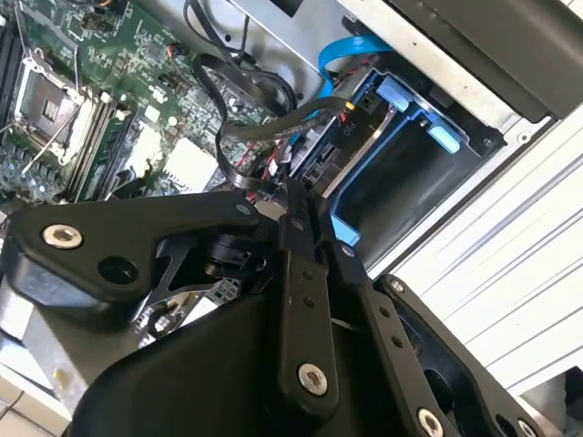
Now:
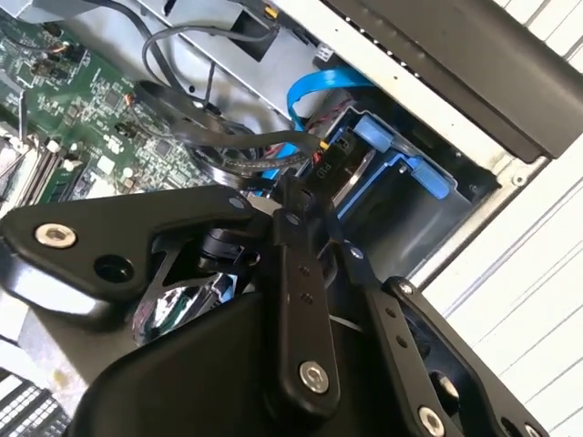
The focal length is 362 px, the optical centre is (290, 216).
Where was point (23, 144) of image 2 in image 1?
[79, 95]
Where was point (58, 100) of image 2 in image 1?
[106, 52]
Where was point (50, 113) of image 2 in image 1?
[100, 65]
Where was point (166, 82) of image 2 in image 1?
[204, 34]
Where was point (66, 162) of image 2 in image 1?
[118, 112]
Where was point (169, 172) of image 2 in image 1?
[210, 120]
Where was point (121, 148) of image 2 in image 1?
[165, 98]
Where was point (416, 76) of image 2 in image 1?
[434, 42]
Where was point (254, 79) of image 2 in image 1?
[287, 34]
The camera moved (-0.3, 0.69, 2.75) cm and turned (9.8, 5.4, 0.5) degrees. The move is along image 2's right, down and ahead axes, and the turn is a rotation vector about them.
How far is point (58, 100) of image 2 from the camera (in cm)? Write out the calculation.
Same point in image 1: (106, 52)
Lens distortion: small
With the camera's turn undone = (106, 52) rotated by (-9.8, -5.4, -0.5) degrees = (73, 117)
Disparity in y = 117 − 100 = 17 px
Pixels from centre = 117 − 216 = -99 px
Depth = (focal length × move down − pixels from centre × move ahead) ÷ disparity = (362 × 0.69 − (-99) × 2.75) ÷ 17 = (249.78 − (-272.25)) ÷ 17 = 522.03 ÷ 17 = 30.7 cm
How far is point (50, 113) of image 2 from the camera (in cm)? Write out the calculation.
Same point in image 1: (100, 65)
Lens distortion: small
With the camera's turn undone = (100, 65) rotated by (-9.8, -5.4, -0.5) degrees = (65, 129)
Disparity in y = 129 − 113 = 16 px
Pixels from centre = 129 − 216 = -87 px
Depth = (focal length × move down − pixels from centre × move ahead) ÷ disparity = (362 × 0.69 − (-87) × 2.75) ÷ 16 = (249.78 − (-239.25)) ÷ 16 = 489.03 ÷ 16 = 30.6 cm
